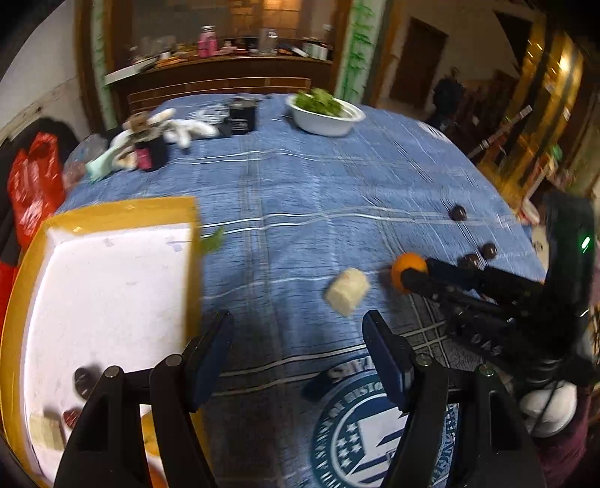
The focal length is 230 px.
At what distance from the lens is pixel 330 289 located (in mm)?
186

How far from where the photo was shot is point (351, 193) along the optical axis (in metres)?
0.291

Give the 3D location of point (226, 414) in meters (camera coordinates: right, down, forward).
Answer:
(-0.052, 0.116, 0.129)

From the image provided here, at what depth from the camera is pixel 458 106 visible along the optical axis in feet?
6.636

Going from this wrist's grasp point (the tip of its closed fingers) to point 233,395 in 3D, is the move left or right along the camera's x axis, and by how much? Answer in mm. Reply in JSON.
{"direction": "left", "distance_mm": 47}

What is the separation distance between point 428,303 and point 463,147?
307.1cm

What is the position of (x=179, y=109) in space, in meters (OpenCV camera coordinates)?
(-0.294, -0.353, 0.430)

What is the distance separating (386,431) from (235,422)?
0.115m

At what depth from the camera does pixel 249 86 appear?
2.862 feet

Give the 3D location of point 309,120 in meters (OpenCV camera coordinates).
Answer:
(0.019, -0.235, 0.361)

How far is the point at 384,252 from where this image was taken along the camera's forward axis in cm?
23.8

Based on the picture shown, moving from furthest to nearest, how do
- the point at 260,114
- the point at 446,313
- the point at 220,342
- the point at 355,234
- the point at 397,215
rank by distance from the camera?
the point at 260,114
the point at 397,215
the point at 355,234
the point at 446,313
the point at 220,342

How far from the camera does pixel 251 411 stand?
0.436 ft

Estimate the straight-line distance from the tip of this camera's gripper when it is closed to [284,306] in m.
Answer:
0.057

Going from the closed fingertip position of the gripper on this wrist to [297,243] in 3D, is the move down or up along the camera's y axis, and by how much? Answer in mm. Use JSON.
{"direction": "up", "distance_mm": 44}

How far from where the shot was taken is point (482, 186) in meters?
0.388

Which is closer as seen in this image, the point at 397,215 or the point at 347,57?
the point at 397,215

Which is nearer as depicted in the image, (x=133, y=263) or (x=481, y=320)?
(x=481, y=320)

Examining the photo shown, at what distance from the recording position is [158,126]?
0.866 feet

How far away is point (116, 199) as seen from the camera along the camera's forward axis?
237 millimetres

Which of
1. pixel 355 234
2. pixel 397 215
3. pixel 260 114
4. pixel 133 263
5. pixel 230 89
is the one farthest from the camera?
pixel 230 89

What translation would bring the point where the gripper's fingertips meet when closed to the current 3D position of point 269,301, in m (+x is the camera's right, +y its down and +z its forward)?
(-0.024, 0.006, 0.056)

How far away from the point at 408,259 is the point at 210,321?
0.576 feet

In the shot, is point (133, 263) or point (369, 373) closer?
point (369, 373)

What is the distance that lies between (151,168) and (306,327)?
31.0 cm

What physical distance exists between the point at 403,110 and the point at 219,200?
4.272 meters

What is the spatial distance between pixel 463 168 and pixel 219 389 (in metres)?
0.611
